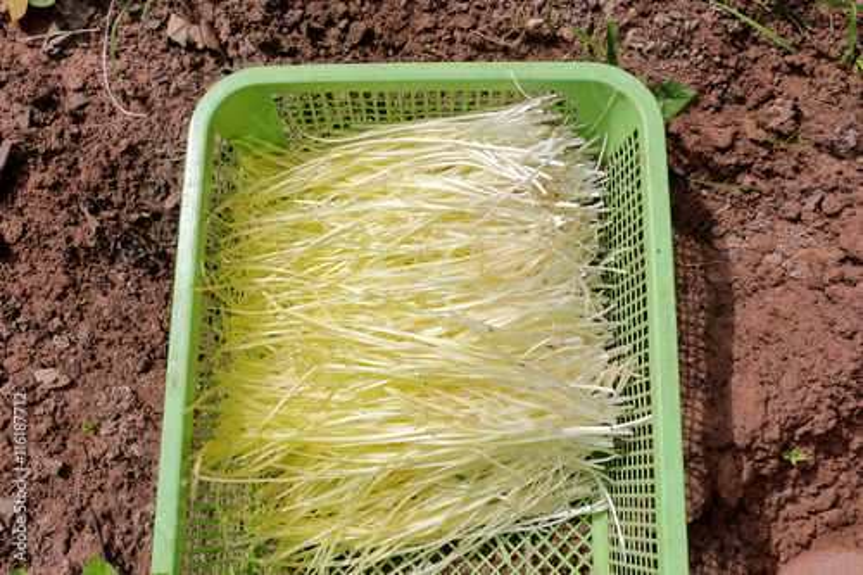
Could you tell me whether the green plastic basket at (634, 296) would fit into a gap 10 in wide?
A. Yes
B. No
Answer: B. No
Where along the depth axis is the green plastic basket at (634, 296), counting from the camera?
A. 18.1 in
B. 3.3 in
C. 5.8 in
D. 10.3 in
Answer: A. 18.1 in
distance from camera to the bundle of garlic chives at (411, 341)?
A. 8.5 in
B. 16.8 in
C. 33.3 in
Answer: B. 16.8 in
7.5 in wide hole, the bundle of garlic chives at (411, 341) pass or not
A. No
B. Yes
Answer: A. No
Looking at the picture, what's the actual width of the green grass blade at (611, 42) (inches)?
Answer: 0.3 in.
